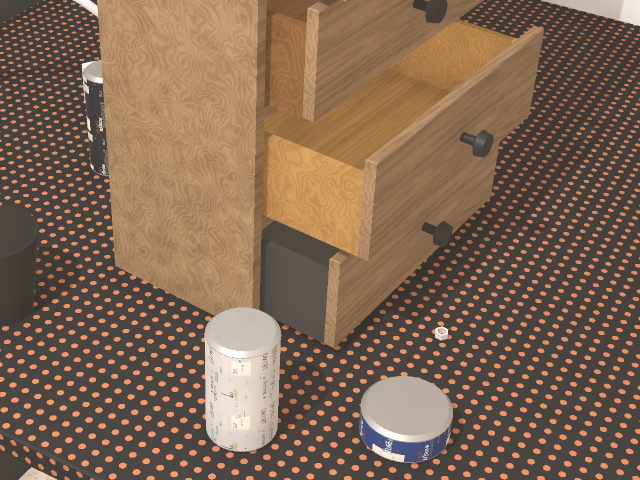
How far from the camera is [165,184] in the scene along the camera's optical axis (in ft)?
3.86

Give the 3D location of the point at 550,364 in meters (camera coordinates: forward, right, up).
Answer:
(1.198, 0.231, -0.125)

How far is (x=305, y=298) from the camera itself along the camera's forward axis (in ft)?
3.84

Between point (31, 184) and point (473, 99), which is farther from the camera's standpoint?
point (31, 184)

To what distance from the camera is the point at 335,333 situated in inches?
46.04

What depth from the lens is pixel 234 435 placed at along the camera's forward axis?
3.493 feet

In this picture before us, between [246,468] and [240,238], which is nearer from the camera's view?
[246,468]

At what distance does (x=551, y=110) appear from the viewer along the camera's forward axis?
1609 mm

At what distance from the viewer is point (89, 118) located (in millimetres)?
1388

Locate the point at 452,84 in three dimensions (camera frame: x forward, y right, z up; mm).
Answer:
(1349, 150, 176)

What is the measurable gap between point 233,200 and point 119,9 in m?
0.20

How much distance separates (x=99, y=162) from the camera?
1415 millimetres

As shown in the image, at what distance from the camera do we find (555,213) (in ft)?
4.63

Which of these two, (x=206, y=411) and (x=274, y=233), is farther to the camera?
(x=274, y=233)

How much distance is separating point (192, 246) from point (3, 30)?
2.254ft

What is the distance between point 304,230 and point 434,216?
0.672 feet

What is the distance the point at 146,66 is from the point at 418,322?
1.260ft
